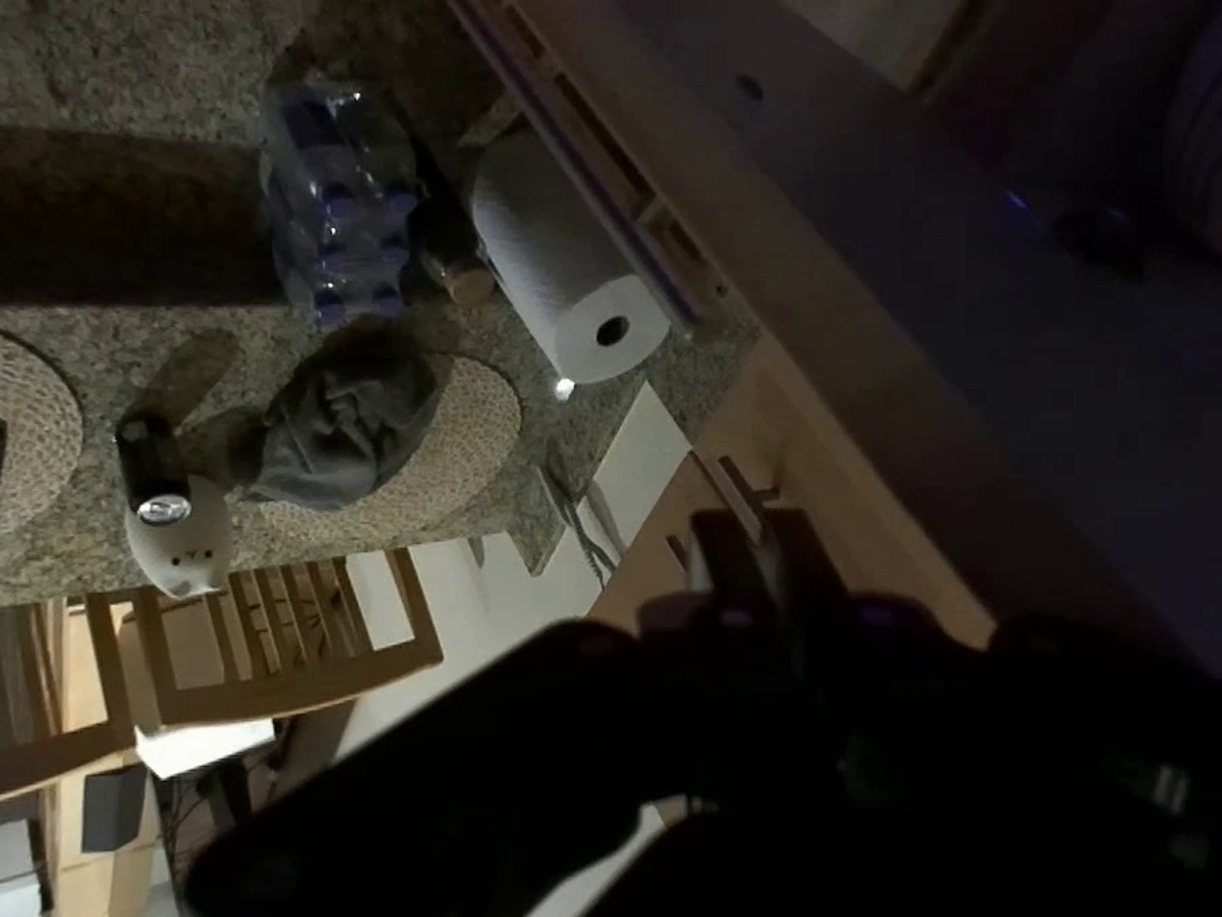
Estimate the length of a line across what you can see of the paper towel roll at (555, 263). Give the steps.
Physical size ~ 30.5 cm
Opposite edges: (480, 158), (631, 369)
Apparent size = sqrt((631 - 480)**2 + (369 - 158)**2) = 259 px
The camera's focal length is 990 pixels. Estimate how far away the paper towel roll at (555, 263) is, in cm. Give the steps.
Depth = focal length * physical size / apparent size = 990 * 30.5 / 259 = 116.6 cm
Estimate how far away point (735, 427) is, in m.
0.71
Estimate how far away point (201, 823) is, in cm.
266.4
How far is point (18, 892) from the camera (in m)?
3.15
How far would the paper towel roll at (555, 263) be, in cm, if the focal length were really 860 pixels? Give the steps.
Depth = focal length * physical size / apparent size = 860 * 30.5 / 259 = 101.3 cm
